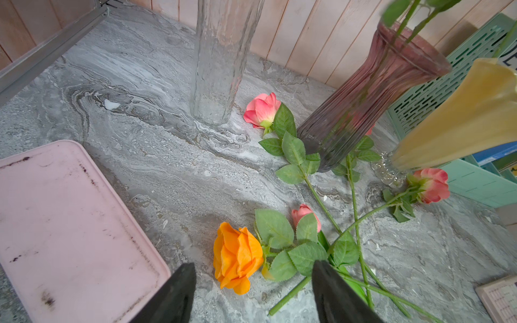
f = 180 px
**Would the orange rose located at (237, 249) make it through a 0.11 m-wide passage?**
Yes

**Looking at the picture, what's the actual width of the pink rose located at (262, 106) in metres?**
About 0.052 m

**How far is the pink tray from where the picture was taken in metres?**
About 0.159 m

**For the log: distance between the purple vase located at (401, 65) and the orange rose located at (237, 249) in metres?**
About 0.258 m

